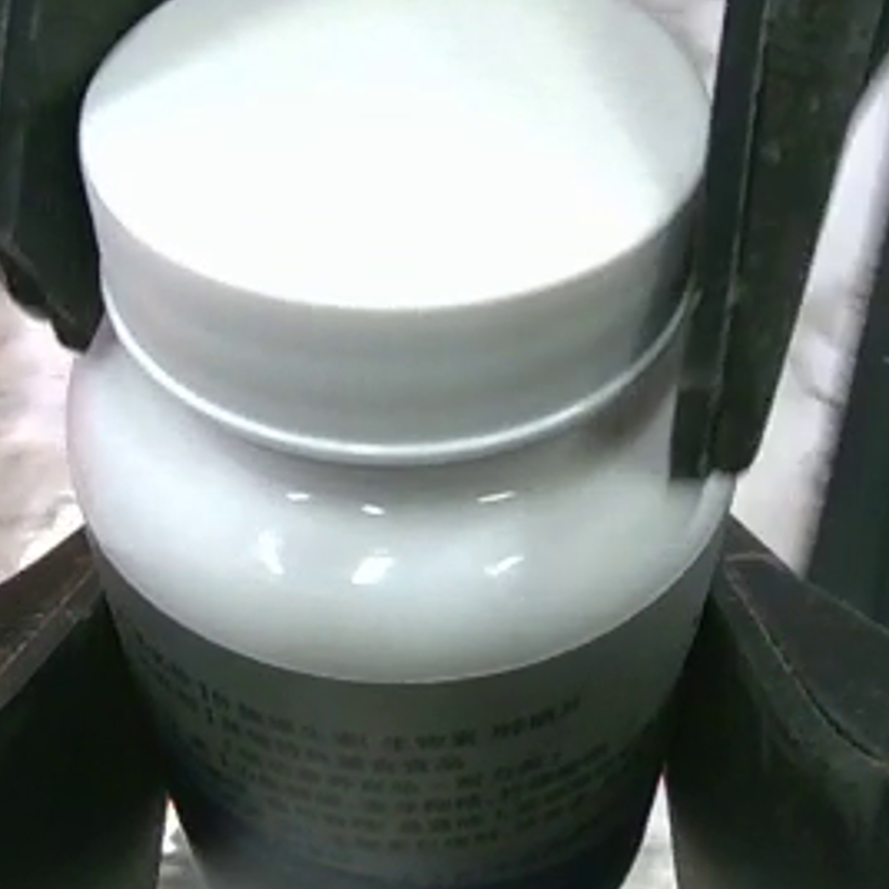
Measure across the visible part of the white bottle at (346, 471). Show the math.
True size ≈ 4.1 cm
Edges: (76, 488), (665, 453)
Apparent size = √((665 − 76)² + (488 − 453)²) = 590 px
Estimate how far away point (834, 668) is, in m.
0.090
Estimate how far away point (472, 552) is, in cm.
8.1
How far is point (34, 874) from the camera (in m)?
0.092
